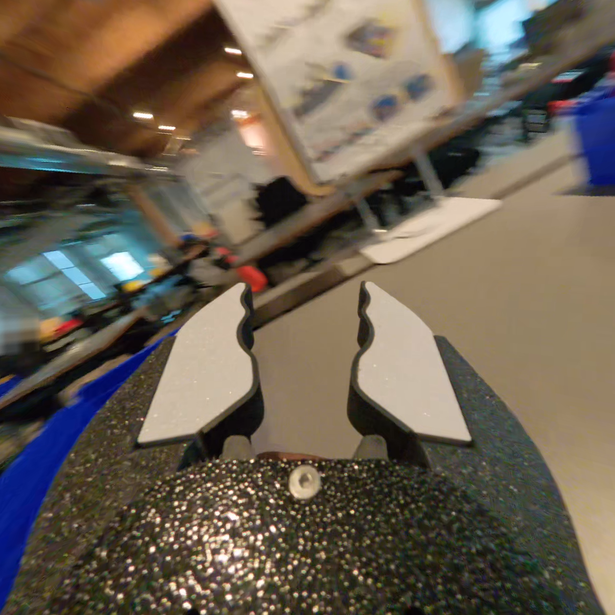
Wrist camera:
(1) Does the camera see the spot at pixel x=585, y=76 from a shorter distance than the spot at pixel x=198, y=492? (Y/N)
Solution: N.
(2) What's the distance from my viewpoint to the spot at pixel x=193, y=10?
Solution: 3.114 metres.
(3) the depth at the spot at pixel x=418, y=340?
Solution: 0.092 metres.
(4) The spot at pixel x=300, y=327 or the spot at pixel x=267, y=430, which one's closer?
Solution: The spot at pixel x=267, y=430.
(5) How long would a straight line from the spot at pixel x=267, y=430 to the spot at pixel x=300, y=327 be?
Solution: 0.184 metres.
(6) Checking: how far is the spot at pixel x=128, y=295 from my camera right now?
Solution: 2.804 metres.
